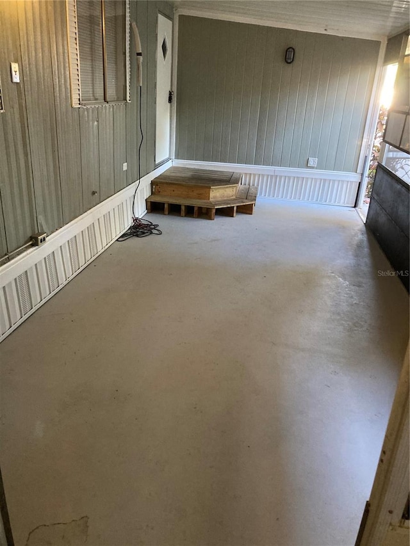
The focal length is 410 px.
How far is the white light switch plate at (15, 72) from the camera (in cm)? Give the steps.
Edges: (13, 62), (16, 83)
Actual span ≈ 13.1 cm
Span in pixels = sqrt((16 - 13)^2 + (83 - 62)^2) = 21 px
Distance from the camera = focal length * actual span / span in pixels = 410 * 13.1 / 21 = 255.8 cm
